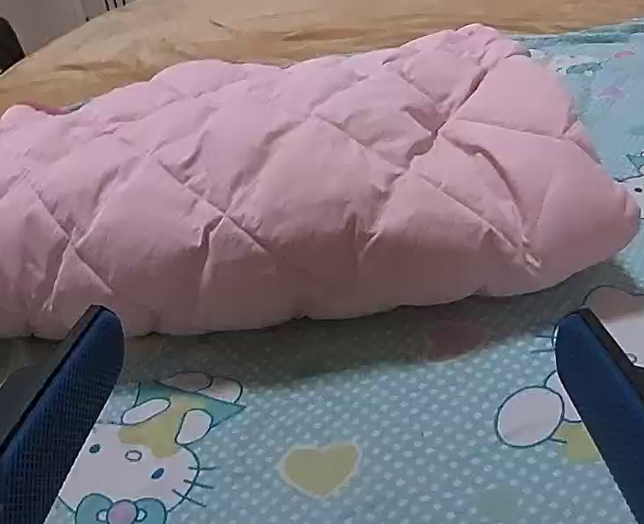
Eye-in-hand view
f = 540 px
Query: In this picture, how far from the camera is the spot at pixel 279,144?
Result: About 28.3 cm.
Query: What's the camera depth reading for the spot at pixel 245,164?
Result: About 27.9 cm.
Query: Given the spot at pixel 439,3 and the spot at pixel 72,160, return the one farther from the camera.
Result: The spot at pixel 439,3.
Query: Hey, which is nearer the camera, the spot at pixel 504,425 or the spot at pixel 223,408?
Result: The spot at pixel 504,425.
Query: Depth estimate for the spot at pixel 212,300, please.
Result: About 27.5 cm.
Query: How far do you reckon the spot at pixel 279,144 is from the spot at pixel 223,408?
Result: About 14.4 cm.
